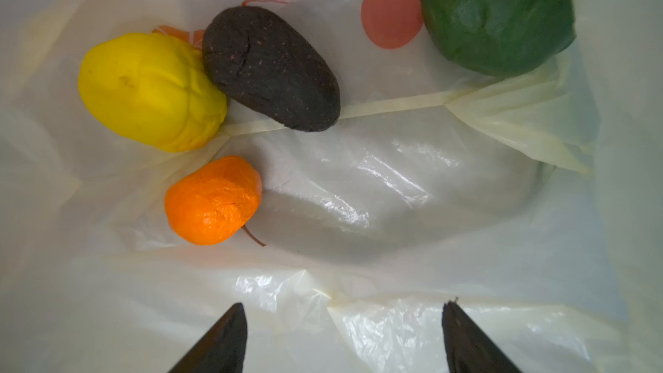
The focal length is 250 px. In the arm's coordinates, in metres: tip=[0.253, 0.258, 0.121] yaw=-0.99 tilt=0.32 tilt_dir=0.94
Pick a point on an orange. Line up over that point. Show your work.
Orange: at (213, 199)
Going straight down, the gripper lands at: (359, 217)
Error right in the image ≈ -0.087 m
Error up in the image ≈ 0.025 m
Image right, in the arm's axes = (cos(yaw), sin(yaw)) = (cos(-0.99), sin(-0.99)) = (0.549, -0.836)
Image up, in the arm's axes = (-sin(yaw), cos(yaw)) = (0.836, 0.549)
Move = error right × image right + error up × image up = -0.087 × (0.549, -0.836) + 0.025 × (0.836, 0.549) = (-0.027, 0.086) m
Goal = tip + move = (0.253, 0.258) + (-0.027, 0.086) = (0.226, 0.344) m
Distance to move = √((-0.027)² + 0.086²) = 0.090 m
Lined up before moving (within 0.02 m)? 0.090 ≥ 0.02, so no
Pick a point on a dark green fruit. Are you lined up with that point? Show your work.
Dark green fruit: at (497, 6)
Going straight down, the gripper lands at: (359, 217)
Error right in the image ≈ 0.067 m
Error up in the image ≈ 0.119 m
Image right, in the arm's axes = (cos(yaw), sin(yaw)) = (cos(-0.99), sin(-0.99)) = (0.549, -0.836)
Image up, in the arm's axes = (-sin(yaw), cos(yaw)) = (0.836, 0.549)
Move = error right × image right + error up × image up = 0.067 × (0.549, -0.836) + 0.119 × (0.836, 0.549) = (0.136, 0.009) m
Goal = tip + move = (0.253, 0.258) + (0.136, 0.009) = (0.389, 0.267) m
Distance to move = √(0.136² + 0.009²) = 0.136 m
Lined up (within 0.02 m)? 0.136 ≥ 0.02, so no
